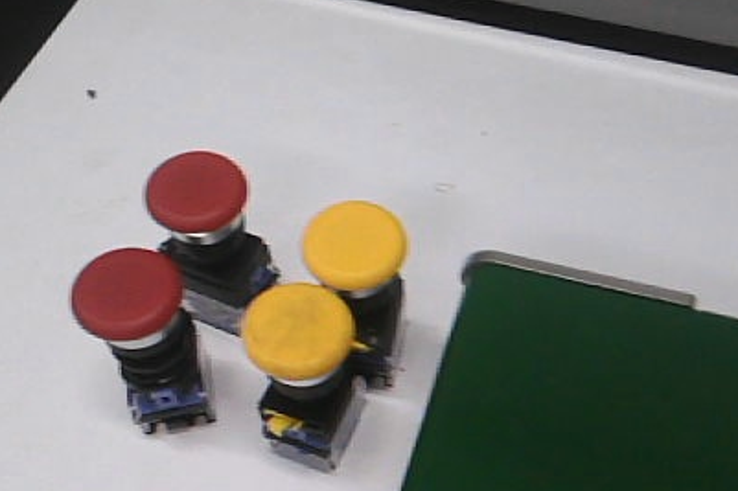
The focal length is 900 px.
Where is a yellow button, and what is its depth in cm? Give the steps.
Pixel: (356, 243)
Edge pixels: (304, 246), (405, 246)
Size in the image = 405 − 304 = 101 px
Actual size ≈ 3.6 cm
Depth = focal length × actual size ÷ size in the image = 900 × 3.6 ÷ 101 = 32.1 cm
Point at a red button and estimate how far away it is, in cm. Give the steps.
Pixel: (196, 192)
Edge pixels: (146, 192), (247, 192)
Size in the image = 247 − 146 = 101 px
Actual size ≈ 3.7 cm
Depth = focal length × actual size ÷ size in the image = 900 × 3.7 ÷ 101 = 33.0 cm
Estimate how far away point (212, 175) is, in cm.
33.5
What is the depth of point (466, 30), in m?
0.482
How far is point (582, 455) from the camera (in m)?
0.282
